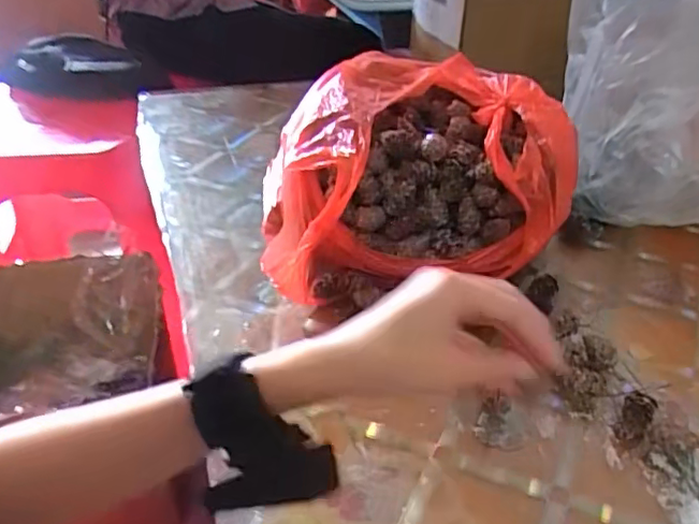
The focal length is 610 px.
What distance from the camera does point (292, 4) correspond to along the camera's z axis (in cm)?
179.0

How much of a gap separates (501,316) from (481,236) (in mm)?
231

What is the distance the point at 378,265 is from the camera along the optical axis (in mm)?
526

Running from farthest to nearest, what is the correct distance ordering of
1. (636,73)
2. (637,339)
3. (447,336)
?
(636,73)
(637,339)
(447,336)

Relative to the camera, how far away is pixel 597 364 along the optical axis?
481mm

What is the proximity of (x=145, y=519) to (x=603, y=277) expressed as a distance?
717 millimetres

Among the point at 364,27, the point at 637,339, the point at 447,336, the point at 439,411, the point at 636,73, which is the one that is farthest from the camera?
the point at 364,27

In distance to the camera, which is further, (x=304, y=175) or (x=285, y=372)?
(x=304, y=175)

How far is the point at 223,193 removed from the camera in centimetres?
69.0

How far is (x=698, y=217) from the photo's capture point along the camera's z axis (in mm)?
626

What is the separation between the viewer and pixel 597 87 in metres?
0.643

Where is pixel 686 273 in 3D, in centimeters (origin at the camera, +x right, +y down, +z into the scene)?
(34.4, 1.2, 60.0)

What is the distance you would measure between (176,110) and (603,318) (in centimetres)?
61.2

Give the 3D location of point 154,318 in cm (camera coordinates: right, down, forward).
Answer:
(-28.9, 8.4, 93.3)

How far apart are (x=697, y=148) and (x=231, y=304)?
0.469 meters

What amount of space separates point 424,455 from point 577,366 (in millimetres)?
144

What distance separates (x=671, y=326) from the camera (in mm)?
538

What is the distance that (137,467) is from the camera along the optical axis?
13.94 inches

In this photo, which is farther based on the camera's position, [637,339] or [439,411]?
[637,339]

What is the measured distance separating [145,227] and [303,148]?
0.451m

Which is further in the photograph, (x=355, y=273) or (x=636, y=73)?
(x=636, y=73)

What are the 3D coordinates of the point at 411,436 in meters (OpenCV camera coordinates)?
(0.045, 0.125, 0.437)

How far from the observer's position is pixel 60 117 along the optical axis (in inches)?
39.45
